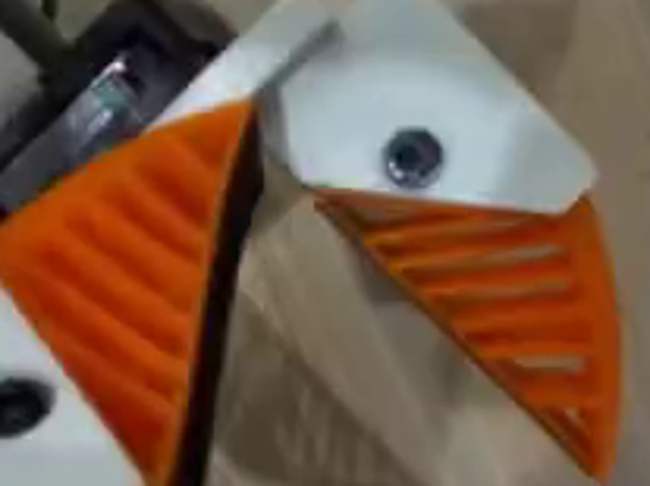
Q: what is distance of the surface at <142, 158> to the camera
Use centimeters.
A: The surface at <142, 158> appears at a camera distance of 16 cm.
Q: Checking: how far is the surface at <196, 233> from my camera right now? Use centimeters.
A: Measured from the camera, the surface at <196, 233> is 15 cm away.
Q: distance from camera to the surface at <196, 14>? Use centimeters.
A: The surface at <196, 14> has a depth from the camera of 22 cm.
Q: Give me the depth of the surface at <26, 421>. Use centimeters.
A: The surface at <26, 421> appears at a camera distance of 12 cm.
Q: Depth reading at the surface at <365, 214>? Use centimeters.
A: The distance from the camera to the surface at <365, 214> comes out to 21 cm.
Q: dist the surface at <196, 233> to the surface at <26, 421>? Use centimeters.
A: The surface at <26, 421> lies at a distance from the surface at <196, 233> of about 3 cm.
